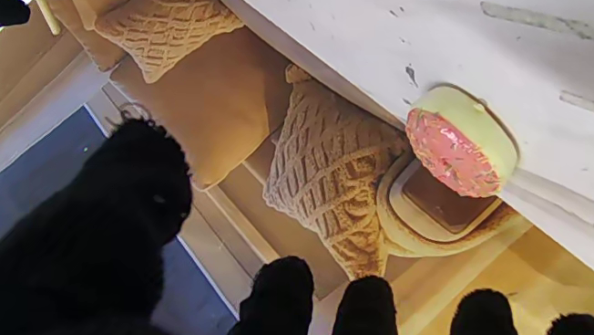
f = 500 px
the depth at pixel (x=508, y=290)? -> approximately 46.6 cm
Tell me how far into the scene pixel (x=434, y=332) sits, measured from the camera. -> approximately 46.3 cm
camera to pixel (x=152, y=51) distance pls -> approximately 80.7 cm
